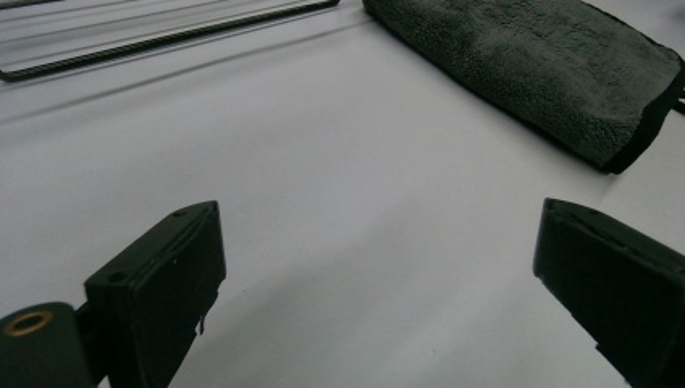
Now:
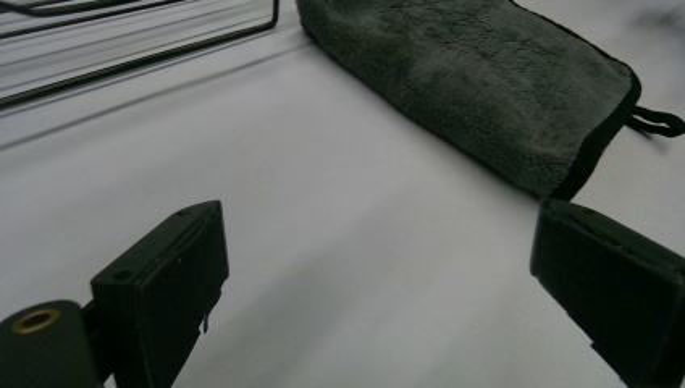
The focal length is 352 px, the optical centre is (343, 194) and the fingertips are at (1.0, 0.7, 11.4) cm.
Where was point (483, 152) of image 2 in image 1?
[546, 120]
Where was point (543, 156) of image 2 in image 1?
[606, 121]
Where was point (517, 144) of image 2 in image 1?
[581, 110]
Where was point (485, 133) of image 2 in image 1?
[549, 100]
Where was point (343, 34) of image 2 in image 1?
[408, 10]
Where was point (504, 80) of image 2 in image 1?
[560, 57]
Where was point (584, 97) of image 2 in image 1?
[636, 76]
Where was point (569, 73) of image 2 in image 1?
[620, 54]
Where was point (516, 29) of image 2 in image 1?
[566, 14]
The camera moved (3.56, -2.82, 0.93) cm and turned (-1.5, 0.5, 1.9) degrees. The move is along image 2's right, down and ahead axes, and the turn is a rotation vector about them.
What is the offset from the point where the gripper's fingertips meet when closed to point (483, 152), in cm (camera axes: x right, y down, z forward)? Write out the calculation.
Same point in image 1: (546, 120)
Lens distortion: small
Without the rotation = (546, 120) rotated by (1.5, -0.5, -1.9) degrees = (540, 104)
Disparity in x = 540 - 483 = 57 px
Pixels from centre = 540 - 343 = 197 px
Depth = (focal length * move right - pixels from centre * move ahead) / disparity = (352 * 3.56 - 197 * 0.93) / 57 = (1253.12 - 183.21) / 57 = 1069.91 / 57 = 18.8 cm
Right of the camera = (x - centre x) * depth / focal length = (483 - 343) * 18.8 / 352 = 7.5 cm
Down from the camera = (y - centre y) * depth / focal length = (152 - 194) * 18.8 / 352 = -2.2 cm
From the fingertips = (right, down, depth) - fingertips = (7.5, -2.2, 18.8) - (1.0, 0.7, 11.4) = (6.5, -2.9, 7.4) cm
Between the fingers? no
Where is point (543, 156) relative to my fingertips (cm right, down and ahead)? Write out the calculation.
Same point in image 1: (606, 121)
Lens distortion: small
Without the rotation = (606, 121) rotated by (1.5, -0.5, -1.9) degrees = (600, 103)
Disparity in x = 600 - 543 = 57 px
Pixels from centre = 600 - 343 = 257 px
Depth = (focal length * move right - pixels from centre * move ahead) / disparity = (352 * 3.56 - 257 * 0.93) / 57 = (1253.12 - 239.01) / 57 = 1014.11 / 57 = 17.8 cm
Right of the camera = (x - centre x) * depth / focal length = (543 - 343) * 17.8 / 352 = 10.1 cm
Down from the camera = (y - centre y) * depth / focal length = (156 - 194) * 17.8 / 352 = -1.9 cm
From the fingertips = (right, down, depth) - fingertips = (10.1, -1.9, 17.8) - (1.0, 0.7, 11.4) = (9.1, -2.6, 6.4) cm
Between the fingers? no
